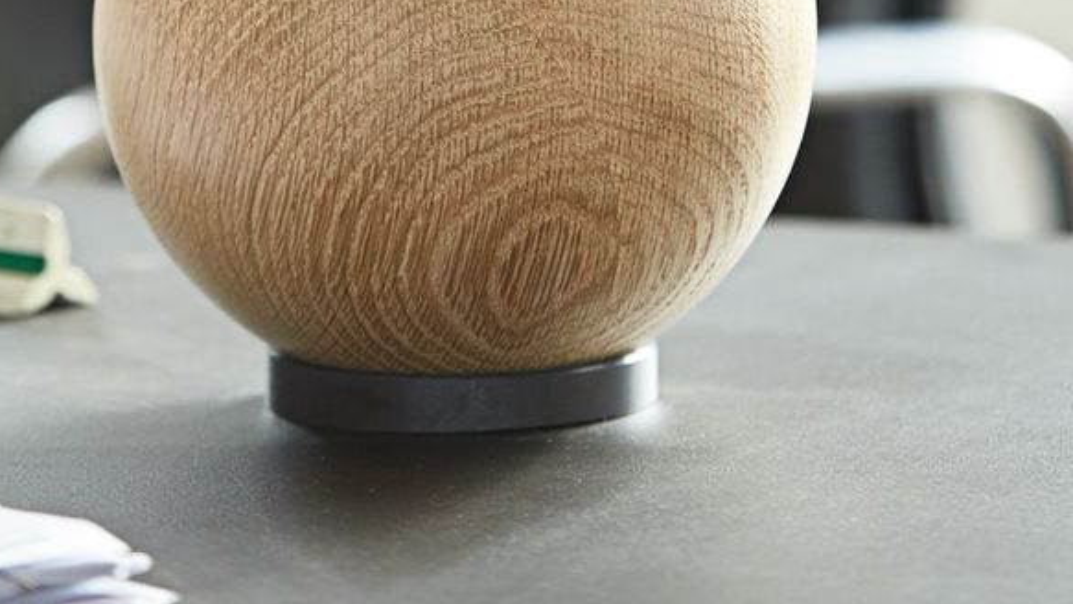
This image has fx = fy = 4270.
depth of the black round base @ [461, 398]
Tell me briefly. Estimated at 90.3cm.
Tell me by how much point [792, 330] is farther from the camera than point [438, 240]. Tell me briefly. Close to 14.7cm.
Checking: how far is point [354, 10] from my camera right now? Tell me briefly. Its depth is about 86.0cm.
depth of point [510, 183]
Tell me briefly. I'd say 85.8cm.
